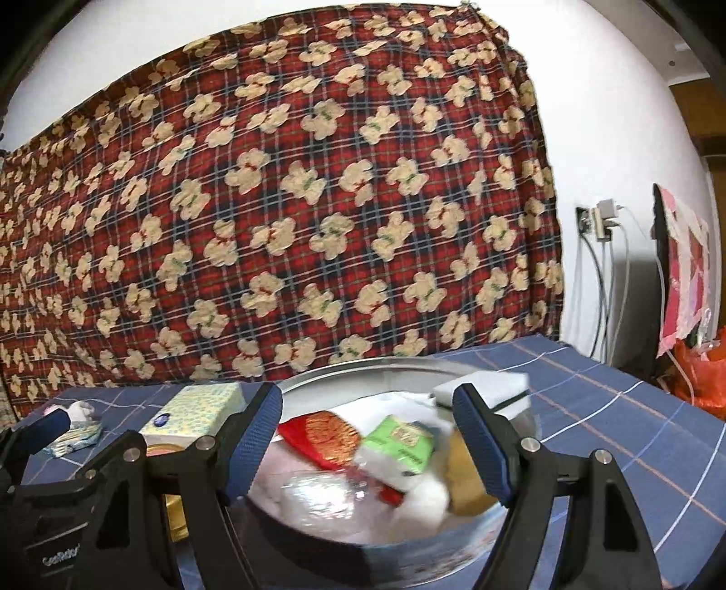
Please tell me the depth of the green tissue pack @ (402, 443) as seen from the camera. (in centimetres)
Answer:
19.0 cm
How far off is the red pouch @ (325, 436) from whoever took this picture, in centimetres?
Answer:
20.2 cm
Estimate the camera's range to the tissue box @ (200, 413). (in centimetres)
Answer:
24.9 cm
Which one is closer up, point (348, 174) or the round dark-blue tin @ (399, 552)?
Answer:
the round dark-blue tin @ (399, 552)
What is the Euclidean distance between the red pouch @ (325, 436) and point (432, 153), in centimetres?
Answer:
48.3 cm
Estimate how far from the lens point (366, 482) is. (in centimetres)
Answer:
17.3 cm
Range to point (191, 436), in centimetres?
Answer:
21.0 cm
